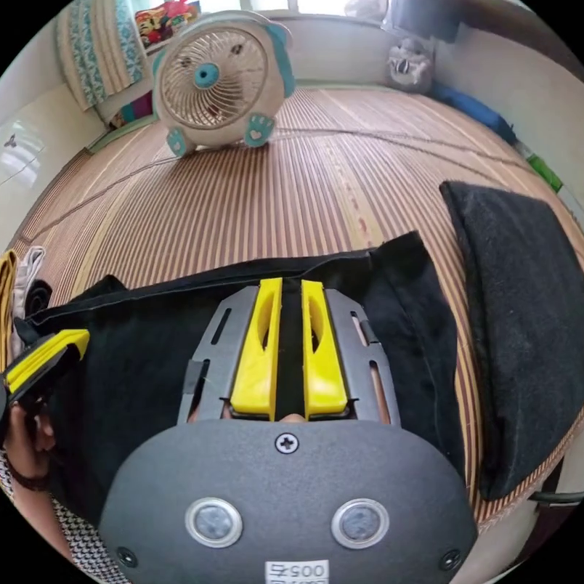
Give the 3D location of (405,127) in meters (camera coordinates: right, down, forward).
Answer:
(0.331, -0.478, 0.415)

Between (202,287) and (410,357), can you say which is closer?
(410,357)

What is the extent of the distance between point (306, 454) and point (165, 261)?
0.935ft

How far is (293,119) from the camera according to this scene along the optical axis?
0.457m

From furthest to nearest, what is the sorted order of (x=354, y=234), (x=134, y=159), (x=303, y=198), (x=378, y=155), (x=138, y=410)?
(x=134, y=159) → (x=378, y=155) → (x=303, y=198) → (x=354, y=234) → (x=138, y=410)

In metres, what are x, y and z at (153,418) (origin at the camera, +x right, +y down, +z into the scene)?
(-0.141, 0.130, 0.155)

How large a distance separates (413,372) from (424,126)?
2.442 feet

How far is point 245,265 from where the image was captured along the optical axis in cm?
21.6

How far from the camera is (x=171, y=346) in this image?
185mm

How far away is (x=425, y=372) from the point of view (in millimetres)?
143

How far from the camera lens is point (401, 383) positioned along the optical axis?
0.481ft

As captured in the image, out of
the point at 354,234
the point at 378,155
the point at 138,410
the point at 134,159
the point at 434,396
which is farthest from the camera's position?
the point at 134,159

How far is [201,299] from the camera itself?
205mm

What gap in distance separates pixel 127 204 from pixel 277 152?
33.9 centimetres

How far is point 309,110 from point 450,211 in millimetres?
592

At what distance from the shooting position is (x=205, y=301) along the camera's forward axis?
204 millimetres

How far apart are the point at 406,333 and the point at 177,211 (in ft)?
1.195

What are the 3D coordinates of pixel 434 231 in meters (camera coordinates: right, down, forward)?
(0.197, -0.083, 0.231)

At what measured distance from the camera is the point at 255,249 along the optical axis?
0.804ft

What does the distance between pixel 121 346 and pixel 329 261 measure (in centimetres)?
25.6

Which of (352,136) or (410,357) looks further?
(352,136)

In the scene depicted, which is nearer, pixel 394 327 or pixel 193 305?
pixel 394 327

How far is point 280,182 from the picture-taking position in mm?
302
